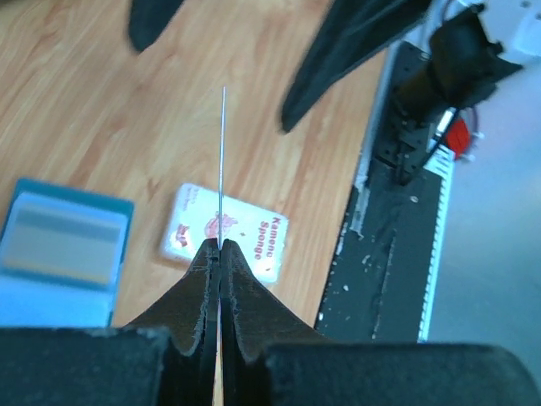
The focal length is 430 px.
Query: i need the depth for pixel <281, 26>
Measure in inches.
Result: 21.5 inches
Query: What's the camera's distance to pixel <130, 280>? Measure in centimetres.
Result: 37.5 centimetres
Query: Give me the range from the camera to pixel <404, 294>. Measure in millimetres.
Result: 490 millimetres
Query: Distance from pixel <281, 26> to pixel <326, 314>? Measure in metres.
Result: 0.353 metres
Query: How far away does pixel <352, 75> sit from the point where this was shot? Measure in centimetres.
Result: 57.1 centimetres
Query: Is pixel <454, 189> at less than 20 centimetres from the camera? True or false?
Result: false
